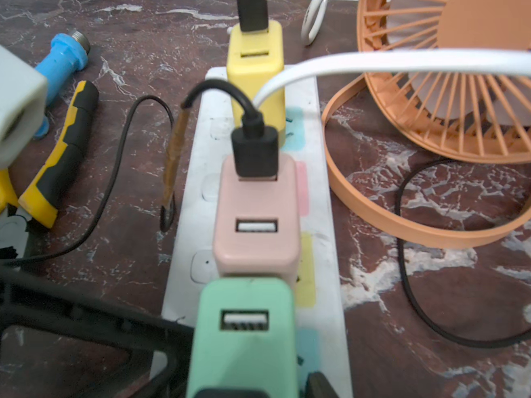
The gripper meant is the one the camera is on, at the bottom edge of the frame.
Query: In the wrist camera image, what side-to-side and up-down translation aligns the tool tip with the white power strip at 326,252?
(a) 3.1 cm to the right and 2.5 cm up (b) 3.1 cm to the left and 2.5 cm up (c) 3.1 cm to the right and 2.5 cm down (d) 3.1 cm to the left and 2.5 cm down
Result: a
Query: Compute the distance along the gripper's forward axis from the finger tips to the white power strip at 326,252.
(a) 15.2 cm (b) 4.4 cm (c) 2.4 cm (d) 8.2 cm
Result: b
